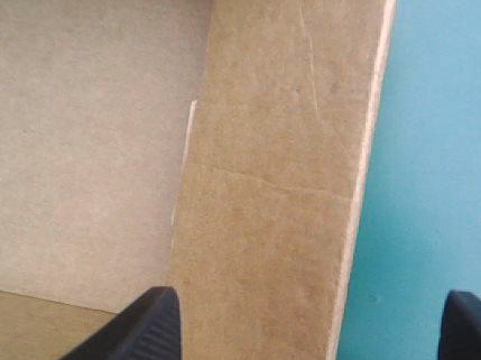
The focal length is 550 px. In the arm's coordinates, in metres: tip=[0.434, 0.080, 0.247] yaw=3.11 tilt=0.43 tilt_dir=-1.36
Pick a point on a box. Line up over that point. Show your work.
Box: at (159, 127)
Where the gripper would land: (324, 294)
Gap right in the image: about -0.095 m
Gap up in the image: about 0.069 m
Image right, in the arm's axes = (cos(yaw), sin(yaw)) = (cos(3.11), sin(3.11)) = (-1.000, 0.032)
Image up, in the arm's axes = (-sin(yaw), cos(yaw)) = (-0.032, -1.000)
Move = gap right * image right + gap up * image up = -0.095 * (-1.000, 0.032) + 0.069 * (-0.032, -1.000) = (0.093, -0.072) m
New position = tip + move = (0.434, 0.080) + (0.093, -0.072) = (0.527, 0.008) m
Length of the move = sqrt(0.093^2 + (-0.072)^2) = 0.118 m
Lined up to begin with (within 0.02 m)? 0.118 >= 0.02, so no
